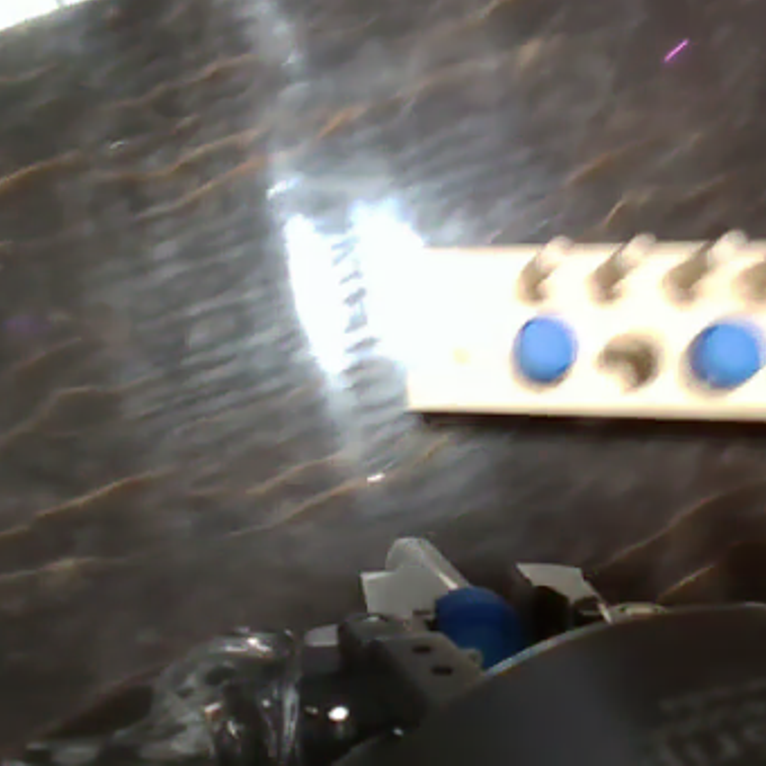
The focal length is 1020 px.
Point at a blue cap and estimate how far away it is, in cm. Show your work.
Position in the image: (544, 352)
Edges: (545, 316), (545, 381)
Span in the image = 381 − 316 = 65 px
Physical span ≈ 2.1 cm
Depth = focal length × physical span ÷ span in the image = 1020 × 2.1 ÷ 65 = 33.0 cm
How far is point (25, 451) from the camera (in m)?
0.46
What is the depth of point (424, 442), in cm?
43.9
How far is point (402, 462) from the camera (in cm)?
43.9
